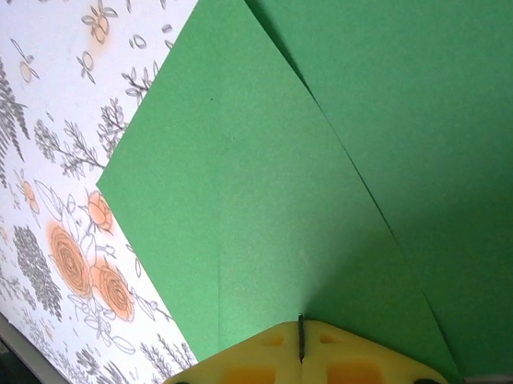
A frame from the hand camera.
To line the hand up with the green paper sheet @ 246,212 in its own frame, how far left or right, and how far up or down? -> 1.4 centimetres left; 3.0 centimetres up
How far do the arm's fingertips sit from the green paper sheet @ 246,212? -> 3.6 centimetres
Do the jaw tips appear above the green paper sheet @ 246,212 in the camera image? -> no
